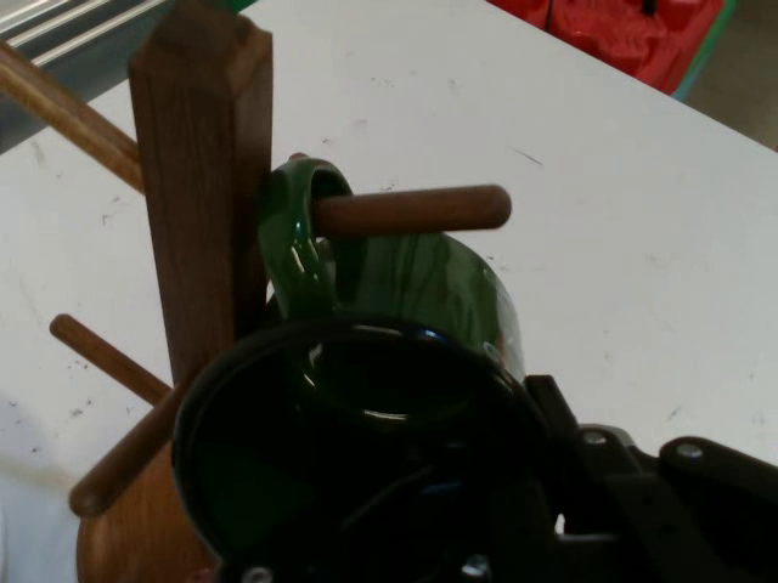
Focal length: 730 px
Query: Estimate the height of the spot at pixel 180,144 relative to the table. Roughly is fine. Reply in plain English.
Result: Its height is 296 millimeters.
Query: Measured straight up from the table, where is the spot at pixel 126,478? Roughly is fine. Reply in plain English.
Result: It's 225 millimeters up.
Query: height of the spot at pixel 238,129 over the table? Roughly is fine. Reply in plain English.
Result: Its height is 303 millimeters.
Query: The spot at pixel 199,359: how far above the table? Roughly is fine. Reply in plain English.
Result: It's 212 millimeters up.
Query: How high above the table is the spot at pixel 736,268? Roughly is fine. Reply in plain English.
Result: Its height is 0 millimeters.
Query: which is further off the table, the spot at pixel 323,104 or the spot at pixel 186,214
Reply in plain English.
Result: The spot at pixel 186,214 is higher.
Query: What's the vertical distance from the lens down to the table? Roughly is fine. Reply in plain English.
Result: It's 404 millimeters up.
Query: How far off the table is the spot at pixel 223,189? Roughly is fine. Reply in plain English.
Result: It's 287 millimeters up.
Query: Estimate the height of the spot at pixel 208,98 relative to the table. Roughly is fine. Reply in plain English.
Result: Its height is 310 millimeters.
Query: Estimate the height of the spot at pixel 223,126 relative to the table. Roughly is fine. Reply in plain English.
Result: It's 304 millimeters up.
